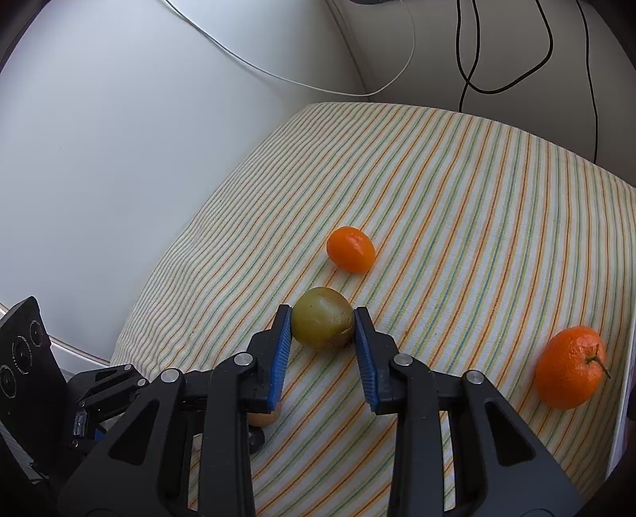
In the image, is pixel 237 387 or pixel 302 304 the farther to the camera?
pixel 302 304

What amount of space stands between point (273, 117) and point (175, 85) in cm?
13.4

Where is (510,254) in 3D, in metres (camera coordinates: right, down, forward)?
(0.093, 0.001, 0.093)

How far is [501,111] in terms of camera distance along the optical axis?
209 mm

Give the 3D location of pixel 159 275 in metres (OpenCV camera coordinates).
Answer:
(-0.161, 0.023, 0.207)

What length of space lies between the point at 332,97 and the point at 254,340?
1.172 ft

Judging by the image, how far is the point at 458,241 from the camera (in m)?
0.11

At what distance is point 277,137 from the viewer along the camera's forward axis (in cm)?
25.3

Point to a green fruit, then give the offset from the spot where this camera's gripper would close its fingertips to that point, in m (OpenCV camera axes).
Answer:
[323, 317], offset (0.000, -0.008, -0.025)

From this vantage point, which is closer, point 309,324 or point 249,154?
point 309,324

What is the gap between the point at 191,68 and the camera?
0.18 m

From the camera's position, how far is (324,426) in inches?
3.54

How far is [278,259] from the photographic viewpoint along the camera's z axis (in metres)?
0.15

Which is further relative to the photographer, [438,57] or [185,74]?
[438,57]

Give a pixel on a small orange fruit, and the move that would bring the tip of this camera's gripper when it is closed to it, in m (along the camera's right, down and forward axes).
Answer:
(351, 249), offset (0.014, -0.037, -0.013)

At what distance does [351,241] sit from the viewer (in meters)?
0.12

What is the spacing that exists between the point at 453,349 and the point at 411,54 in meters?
0.35

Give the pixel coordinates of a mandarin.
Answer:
[569,373]

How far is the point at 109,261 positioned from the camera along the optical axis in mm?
194

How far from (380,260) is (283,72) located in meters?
0.28
